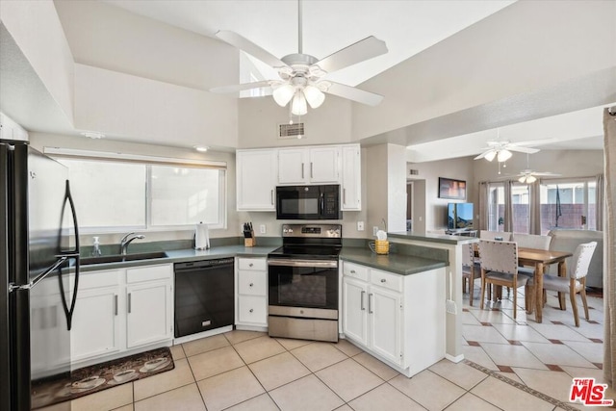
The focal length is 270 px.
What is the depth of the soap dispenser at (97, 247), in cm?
281.2
